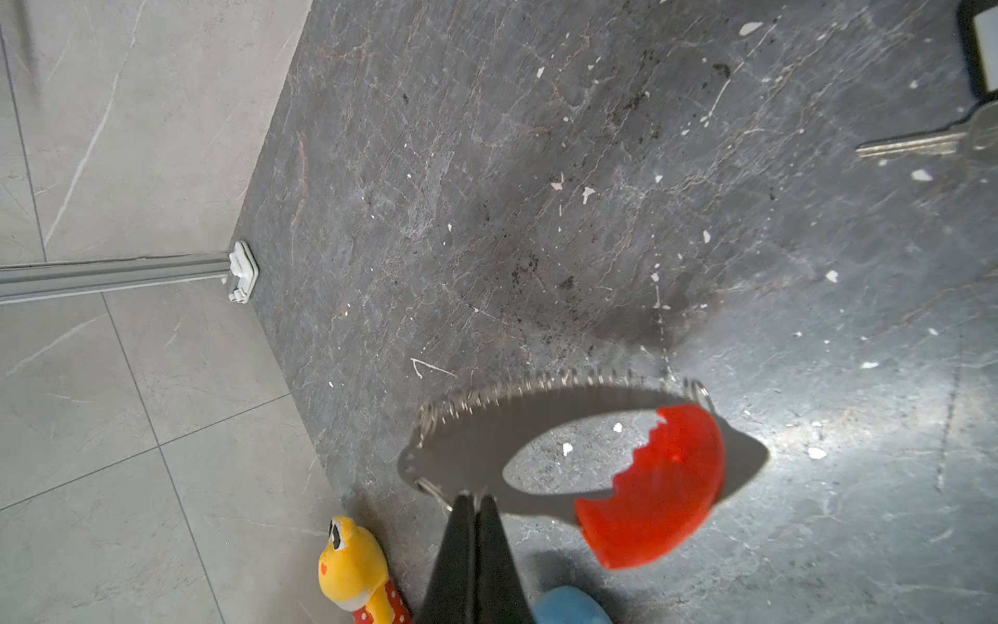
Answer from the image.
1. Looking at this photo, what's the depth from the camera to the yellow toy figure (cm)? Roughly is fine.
approximately 48 cm
